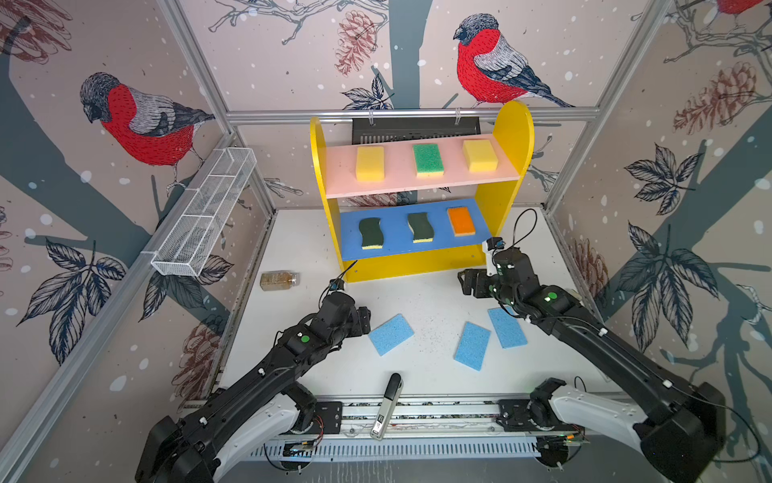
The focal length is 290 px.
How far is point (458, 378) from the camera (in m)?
0.815
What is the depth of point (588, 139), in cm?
99.6
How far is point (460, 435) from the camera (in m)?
0.724
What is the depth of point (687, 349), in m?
0.670
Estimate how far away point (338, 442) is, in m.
0.717
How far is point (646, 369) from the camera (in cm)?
43.3
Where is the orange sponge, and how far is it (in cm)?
(462, 224), 96.7 cm
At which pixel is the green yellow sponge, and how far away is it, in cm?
(428, 164), 73.9 cm
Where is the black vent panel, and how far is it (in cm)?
(365, 131), 95.6 cm
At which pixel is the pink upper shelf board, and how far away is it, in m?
(399, 167), 0.758 m
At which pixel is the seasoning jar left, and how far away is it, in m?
(275, 280), 0.961 m
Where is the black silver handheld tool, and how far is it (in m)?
(393, 392), 0.743 m
